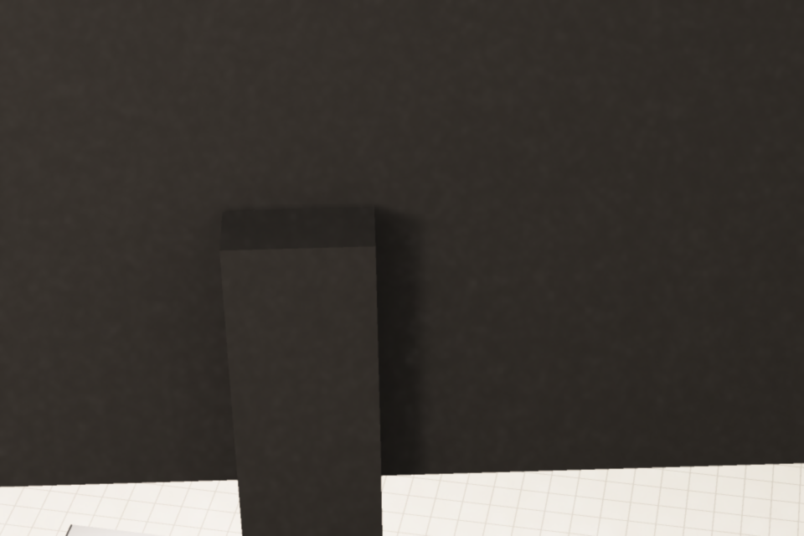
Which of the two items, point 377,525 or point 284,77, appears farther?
point 377,525

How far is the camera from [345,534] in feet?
2.644

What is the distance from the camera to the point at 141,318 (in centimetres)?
77.5

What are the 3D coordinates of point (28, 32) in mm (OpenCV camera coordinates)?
(-128, -81, 703)

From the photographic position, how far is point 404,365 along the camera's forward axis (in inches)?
31.17

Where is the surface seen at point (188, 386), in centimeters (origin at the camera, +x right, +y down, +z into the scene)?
(-8.3, 4.6, 79.4)

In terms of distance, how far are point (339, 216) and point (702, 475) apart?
155.6 centimetres

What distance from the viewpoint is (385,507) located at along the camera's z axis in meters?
2.203

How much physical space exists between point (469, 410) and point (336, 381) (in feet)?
0.225

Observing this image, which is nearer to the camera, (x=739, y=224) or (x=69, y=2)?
(x=69, y=2)

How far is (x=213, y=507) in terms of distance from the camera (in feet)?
7.240

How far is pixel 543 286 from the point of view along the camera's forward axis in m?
0.772

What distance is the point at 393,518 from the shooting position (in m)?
2.189

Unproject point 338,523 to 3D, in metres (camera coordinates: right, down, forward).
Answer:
(-0.025, 0.100, 0.802)

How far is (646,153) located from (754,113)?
0.041 m

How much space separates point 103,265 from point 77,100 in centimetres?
7.1

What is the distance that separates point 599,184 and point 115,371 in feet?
0.653

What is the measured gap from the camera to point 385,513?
219.6cm

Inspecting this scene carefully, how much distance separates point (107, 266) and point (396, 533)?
1441 millimetres

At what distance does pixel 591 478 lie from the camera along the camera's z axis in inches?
88.08

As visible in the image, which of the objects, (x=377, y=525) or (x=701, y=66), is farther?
(x=377, y=525)
